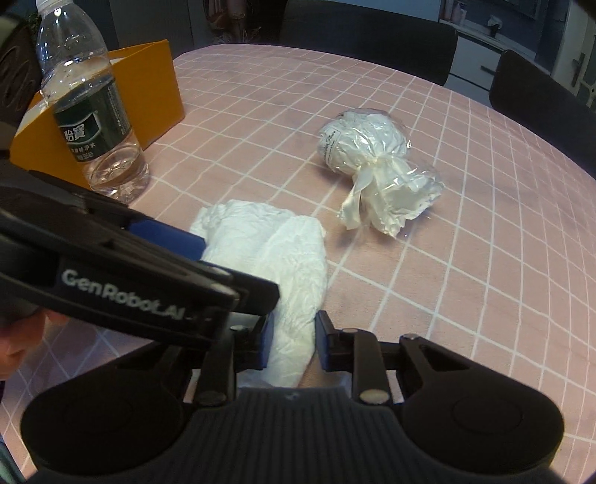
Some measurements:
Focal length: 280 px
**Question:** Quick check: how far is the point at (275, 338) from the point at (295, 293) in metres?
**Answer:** 0.025 m

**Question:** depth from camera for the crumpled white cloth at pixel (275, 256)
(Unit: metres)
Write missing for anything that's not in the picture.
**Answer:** 0.146 m

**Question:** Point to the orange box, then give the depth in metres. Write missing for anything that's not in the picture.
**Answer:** (148, 86), 0.246 m

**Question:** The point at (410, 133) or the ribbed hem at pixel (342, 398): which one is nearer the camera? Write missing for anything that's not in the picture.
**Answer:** missing

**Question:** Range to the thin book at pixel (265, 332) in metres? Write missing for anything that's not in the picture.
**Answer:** missing

